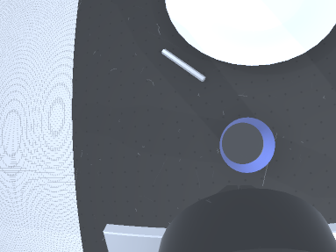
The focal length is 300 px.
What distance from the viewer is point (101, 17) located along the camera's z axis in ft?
1.43

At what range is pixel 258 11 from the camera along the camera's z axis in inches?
13.87

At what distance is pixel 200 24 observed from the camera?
1.209 ft

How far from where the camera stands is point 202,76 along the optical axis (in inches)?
14.47

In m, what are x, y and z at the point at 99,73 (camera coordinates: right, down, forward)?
(-0.100, -0.074, 0.425)

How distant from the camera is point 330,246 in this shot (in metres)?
0.07

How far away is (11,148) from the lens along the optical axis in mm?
1405

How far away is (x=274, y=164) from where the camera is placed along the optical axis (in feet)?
1.10

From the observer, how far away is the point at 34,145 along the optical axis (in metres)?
1.35

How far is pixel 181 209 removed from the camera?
1.203 ft

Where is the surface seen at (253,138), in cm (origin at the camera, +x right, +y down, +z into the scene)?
(6.0, 0.9, 20.7)

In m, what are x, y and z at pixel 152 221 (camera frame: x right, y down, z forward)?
(-0.022, 0.123, 0.378)
